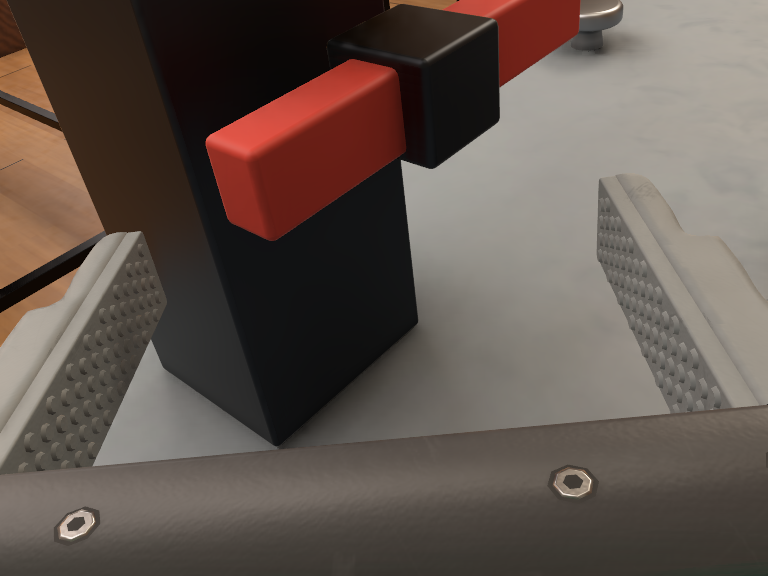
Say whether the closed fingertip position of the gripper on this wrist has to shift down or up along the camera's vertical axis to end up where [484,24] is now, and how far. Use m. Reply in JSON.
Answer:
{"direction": "up", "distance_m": 0.052}

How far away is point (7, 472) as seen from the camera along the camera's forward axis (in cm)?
10.5

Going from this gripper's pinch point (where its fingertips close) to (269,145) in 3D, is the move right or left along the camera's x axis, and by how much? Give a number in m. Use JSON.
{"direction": "left", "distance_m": 0.020}

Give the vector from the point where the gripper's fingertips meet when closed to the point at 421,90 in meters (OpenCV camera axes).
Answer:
(0.011, -0.034, 0.000)

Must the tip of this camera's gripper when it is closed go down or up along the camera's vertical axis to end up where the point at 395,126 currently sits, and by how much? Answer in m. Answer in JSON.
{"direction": "up", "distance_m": 0.028}

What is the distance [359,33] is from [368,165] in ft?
0.114

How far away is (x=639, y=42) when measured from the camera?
1.622 feet

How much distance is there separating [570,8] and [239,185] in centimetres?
12.3

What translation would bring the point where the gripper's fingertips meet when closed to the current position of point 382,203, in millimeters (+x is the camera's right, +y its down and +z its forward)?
(2, -19, 85)

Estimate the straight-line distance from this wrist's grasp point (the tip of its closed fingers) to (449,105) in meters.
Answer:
0.038

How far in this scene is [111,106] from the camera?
0.193m

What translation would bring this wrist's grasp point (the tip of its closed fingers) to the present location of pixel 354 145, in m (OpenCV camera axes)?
(-0.004, -0.022, -0.001)

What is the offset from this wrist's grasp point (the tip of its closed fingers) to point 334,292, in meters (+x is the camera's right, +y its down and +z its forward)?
(-0.014, 0.012, 0.082)

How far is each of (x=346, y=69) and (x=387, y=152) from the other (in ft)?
0.070

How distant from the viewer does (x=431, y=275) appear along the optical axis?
320 millimetres

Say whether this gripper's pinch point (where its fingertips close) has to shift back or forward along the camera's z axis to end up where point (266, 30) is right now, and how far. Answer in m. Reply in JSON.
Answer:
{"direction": "forward", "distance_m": 0.022}

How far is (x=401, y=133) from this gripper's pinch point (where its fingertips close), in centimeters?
2.9

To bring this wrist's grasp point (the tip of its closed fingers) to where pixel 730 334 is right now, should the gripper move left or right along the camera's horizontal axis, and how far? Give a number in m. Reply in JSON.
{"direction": "right", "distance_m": 0.053}

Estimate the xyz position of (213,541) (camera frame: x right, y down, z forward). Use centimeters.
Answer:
(-1.7, 2.5, 7.1)

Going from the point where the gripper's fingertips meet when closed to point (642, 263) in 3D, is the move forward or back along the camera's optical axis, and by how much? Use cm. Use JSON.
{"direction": "back", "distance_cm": 3.7}
